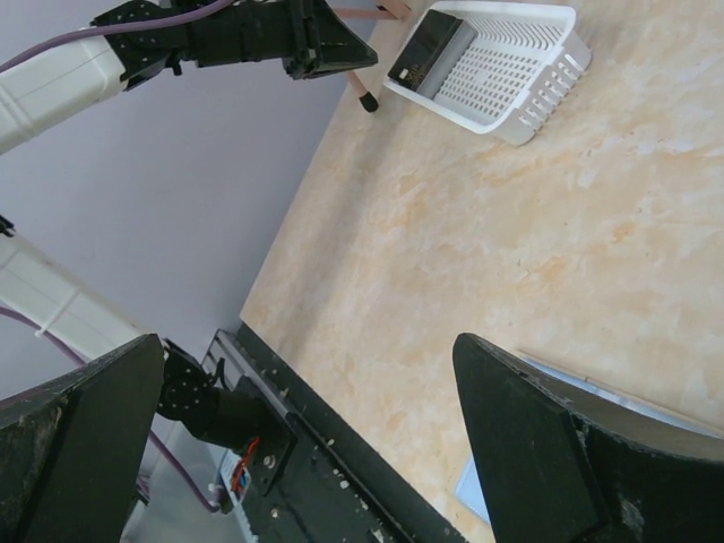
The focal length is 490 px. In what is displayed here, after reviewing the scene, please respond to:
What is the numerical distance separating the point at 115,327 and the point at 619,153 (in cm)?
45.2

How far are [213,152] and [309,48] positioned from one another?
333 millimetres

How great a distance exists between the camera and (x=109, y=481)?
103 mm

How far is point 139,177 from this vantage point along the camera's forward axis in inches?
29.22

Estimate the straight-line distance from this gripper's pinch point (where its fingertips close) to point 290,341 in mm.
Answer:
470

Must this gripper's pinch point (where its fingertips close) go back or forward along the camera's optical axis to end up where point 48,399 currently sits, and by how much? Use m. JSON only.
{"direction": "back", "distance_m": 0.063}

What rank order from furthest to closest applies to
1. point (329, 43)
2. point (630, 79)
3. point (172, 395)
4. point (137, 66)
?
1. point (329, 43)
2. point (172, 395)
3. point (137, 66)
4. point (630, 79)

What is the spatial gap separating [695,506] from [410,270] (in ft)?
1.332

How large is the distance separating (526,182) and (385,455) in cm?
23.9

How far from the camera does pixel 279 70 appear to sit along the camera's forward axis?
82.3 cm

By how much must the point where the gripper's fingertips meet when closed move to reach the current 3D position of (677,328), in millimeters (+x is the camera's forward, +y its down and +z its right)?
(110, 7, 175)

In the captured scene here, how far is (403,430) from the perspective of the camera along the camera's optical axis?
1.259ft

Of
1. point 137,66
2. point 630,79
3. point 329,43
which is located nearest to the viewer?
point 630,79

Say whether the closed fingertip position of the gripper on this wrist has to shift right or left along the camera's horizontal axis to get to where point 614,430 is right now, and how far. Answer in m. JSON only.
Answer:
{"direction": "right", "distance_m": 0.056}

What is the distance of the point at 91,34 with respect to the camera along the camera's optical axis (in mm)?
419

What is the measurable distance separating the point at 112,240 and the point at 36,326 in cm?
32.0

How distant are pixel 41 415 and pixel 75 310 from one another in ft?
1.398

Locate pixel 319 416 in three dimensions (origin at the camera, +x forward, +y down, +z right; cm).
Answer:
(49.4, 14.8, -4.4)

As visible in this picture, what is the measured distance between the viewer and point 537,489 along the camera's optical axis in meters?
0.095

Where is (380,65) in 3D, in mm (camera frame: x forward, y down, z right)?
(738, -309, 27)

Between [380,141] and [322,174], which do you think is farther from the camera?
[322,174]

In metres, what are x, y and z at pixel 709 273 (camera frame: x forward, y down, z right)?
(0.257, 0.001, 0.173)

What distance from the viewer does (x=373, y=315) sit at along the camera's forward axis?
48.2 cm

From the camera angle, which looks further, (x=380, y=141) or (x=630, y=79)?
(x=380, y=141)

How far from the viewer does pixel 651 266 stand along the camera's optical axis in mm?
283

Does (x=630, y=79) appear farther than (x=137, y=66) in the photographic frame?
No

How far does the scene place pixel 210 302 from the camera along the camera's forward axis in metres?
0.829
